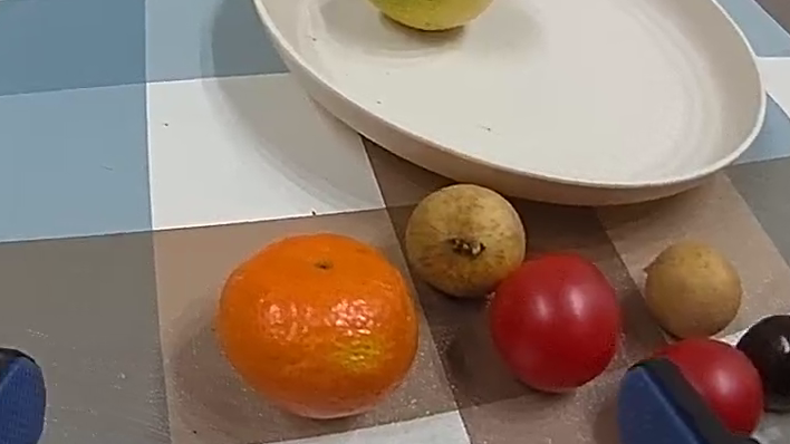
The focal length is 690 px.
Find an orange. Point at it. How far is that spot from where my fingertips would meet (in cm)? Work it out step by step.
Where the fingertips would meet: at (327, 339), depth ≈ 13.1 cm
Orange: at (316, 326), depth ≈ 14.6 cm
Forward = object depth - fingertip depth = 14.6 - 13.1 = 1.5 cm
Right of the fingertips ≈ -0.2 cm
Down from the fingertips ≈ 0.1 cm
Straight-line distance = sqrt(forward^2 + right^2 + down^2) = sqrt(1.5^2 + (-0.2)^2 + 0.1^2) = 1.5 cm
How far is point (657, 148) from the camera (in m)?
0.253
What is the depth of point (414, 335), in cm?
15.6
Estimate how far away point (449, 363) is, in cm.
18.4
